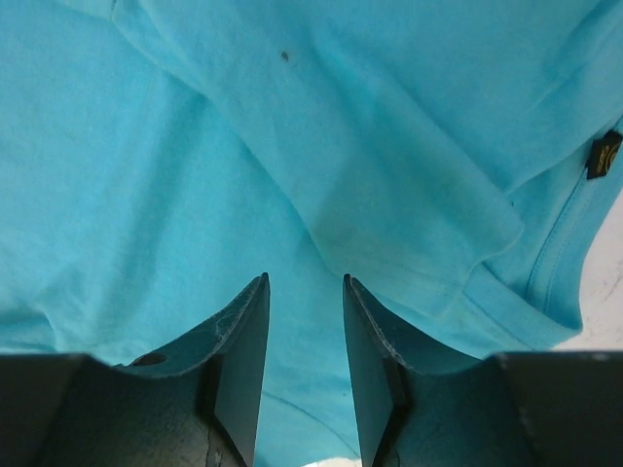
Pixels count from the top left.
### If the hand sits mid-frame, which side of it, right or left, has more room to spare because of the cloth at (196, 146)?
right

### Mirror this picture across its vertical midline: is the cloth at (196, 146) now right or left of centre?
right

